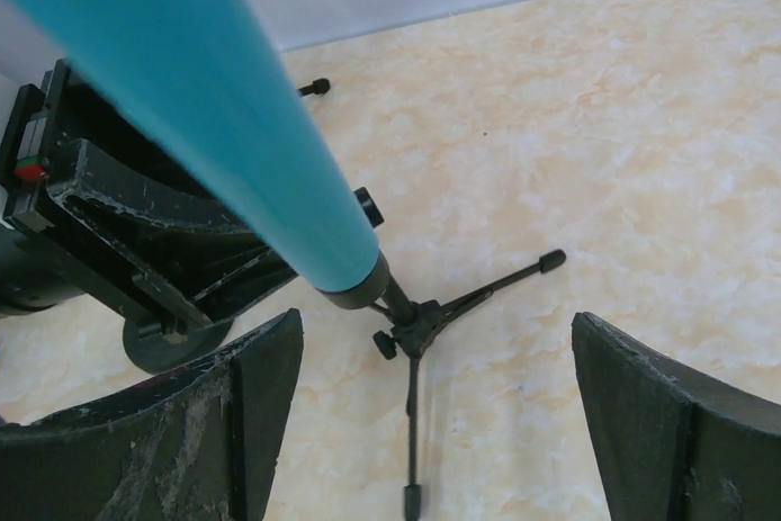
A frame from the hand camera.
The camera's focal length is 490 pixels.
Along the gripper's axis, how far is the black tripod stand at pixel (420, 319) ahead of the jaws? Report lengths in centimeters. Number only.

11.0

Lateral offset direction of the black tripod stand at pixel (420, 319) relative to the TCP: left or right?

left

